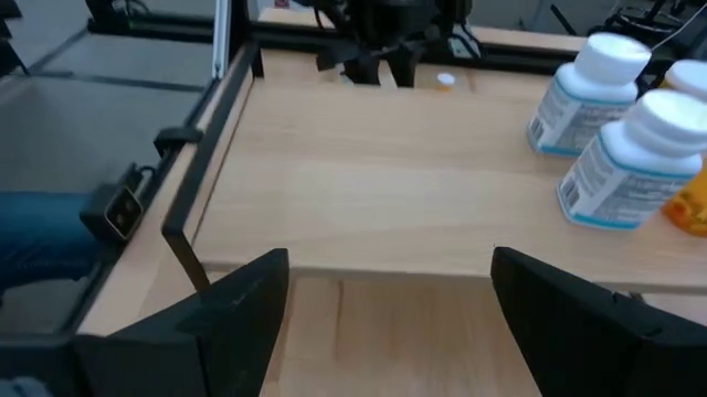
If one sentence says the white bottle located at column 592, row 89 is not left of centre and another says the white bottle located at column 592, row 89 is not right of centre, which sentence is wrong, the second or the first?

The second.

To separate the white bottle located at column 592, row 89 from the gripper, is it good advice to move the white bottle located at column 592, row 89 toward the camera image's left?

No.

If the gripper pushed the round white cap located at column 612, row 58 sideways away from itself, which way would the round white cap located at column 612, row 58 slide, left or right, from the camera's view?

Right.

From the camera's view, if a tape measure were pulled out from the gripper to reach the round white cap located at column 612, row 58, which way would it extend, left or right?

Right.

